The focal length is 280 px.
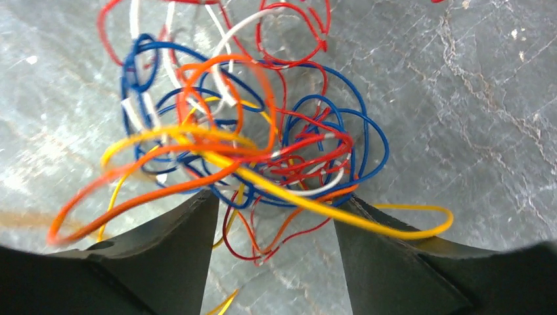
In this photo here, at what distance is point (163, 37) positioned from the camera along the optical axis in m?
0.148

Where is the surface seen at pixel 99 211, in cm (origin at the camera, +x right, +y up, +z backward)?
(-11.6, -3.5, -18.4)

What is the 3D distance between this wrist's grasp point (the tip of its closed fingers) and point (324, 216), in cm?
3.6

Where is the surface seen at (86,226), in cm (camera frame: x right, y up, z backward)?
(-11.9, -4.3, -17.5)

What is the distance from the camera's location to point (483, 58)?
0.431ft

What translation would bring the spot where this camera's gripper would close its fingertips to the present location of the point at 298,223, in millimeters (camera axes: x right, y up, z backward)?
(14, -21, -18)

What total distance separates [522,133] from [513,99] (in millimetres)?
18

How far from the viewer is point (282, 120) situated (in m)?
0.149

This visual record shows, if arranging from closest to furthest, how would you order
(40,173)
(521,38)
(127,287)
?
(127,287) < (521,38) < (40,173)

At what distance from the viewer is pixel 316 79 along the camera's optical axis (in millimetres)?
144

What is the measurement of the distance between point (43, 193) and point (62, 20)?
0.111 meters

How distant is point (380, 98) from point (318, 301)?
0.130 m

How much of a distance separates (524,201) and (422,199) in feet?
0.165

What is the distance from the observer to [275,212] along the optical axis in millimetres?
168

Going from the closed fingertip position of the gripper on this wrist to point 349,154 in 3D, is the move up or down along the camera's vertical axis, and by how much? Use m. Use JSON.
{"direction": "up", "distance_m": 0.019}

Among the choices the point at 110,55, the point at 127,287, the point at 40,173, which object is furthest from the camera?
the point at 40,173

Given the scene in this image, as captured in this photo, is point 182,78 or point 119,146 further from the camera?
point 119,146

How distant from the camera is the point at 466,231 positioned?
15.5 centimetres

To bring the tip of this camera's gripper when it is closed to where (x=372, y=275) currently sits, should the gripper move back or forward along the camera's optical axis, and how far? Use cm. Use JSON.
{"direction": "back", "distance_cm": 6.0}

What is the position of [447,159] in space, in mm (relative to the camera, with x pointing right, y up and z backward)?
(88, -1, -146)

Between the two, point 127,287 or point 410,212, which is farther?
point 410,212

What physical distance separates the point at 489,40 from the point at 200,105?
138 mm

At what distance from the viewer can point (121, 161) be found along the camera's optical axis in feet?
0.563

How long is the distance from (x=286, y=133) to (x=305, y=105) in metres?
0.018

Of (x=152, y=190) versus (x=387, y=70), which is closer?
(x=387, y=70)

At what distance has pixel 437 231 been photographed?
156 mm

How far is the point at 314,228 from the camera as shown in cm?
16.7
